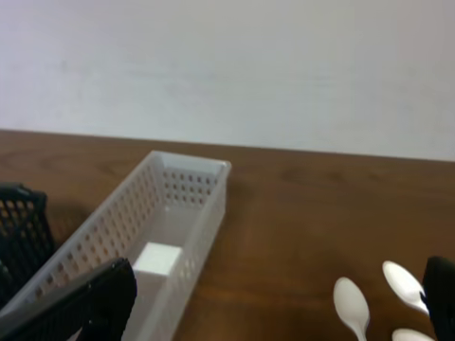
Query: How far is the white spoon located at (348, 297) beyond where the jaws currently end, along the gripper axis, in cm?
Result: Close to 19.7 cm.
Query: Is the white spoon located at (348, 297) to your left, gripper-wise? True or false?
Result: false
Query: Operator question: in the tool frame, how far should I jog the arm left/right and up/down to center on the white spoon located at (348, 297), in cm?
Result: It's 8.8 cm right and 22.0 cm down.
